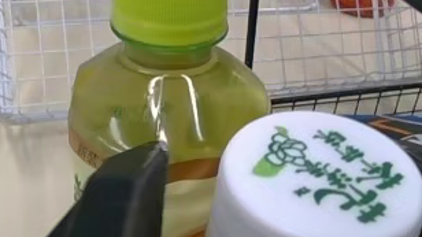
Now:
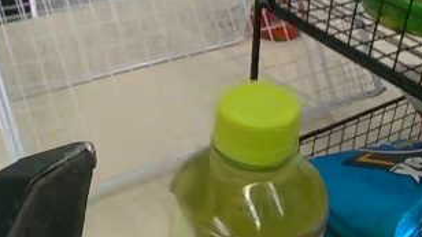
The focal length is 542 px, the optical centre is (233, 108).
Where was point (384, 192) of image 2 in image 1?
hidden
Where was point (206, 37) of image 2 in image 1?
out of view
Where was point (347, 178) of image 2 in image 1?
hidden
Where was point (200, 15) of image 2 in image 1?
out of view
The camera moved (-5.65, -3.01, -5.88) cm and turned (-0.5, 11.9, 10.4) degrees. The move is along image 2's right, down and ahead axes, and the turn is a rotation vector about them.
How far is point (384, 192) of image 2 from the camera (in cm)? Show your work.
Match in image 1: hidden, so can't triangulate
Depth ≈ 26.3 cm
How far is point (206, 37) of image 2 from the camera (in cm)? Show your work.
Match in image 1: out of view, so can't triangulate
Depth ≈ 55.7 cm
